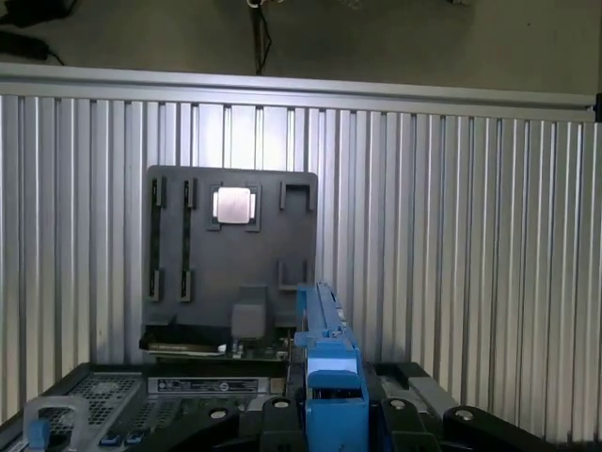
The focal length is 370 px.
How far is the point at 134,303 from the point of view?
450 millimetres

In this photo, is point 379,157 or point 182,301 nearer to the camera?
point 182,301

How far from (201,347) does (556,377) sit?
0.487 m

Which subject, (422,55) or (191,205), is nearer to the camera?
(191,205)

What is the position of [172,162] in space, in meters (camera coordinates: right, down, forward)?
(-0.156, -0.083, 0.450)

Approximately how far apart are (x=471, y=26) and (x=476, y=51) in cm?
9.4

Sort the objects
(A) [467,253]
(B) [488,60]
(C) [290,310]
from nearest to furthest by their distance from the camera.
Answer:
(C) [290,310], (A) [467,253], (B) [488,60]

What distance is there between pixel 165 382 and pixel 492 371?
0.429 metres

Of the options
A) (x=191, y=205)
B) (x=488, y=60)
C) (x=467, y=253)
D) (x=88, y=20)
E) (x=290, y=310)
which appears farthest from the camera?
(x=488, y=60)

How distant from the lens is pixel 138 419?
0.362 m

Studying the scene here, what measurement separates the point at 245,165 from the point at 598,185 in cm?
49.2

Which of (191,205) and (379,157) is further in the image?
(379,157)

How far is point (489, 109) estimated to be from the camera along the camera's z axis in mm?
494

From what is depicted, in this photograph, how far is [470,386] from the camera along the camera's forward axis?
49.8cm

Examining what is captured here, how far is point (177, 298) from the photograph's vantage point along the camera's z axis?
1.420ft

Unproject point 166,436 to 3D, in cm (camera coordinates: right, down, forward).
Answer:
(-3.3, 5.0, 8.9)

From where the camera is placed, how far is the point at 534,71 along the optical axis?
4.605ft

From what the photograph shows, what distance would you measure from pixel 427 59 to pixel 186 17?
86.8 cm

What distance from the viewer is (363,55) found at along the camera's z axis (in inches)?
52.12

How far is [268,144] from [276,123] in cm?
2.8

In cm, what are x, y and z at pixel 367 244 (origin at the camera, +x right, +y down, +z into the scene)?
(8.7, 1.8, 48.2)

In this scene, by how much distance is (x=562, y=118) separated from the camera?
0.508m

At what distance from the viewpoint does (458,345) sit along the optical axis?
0.496m
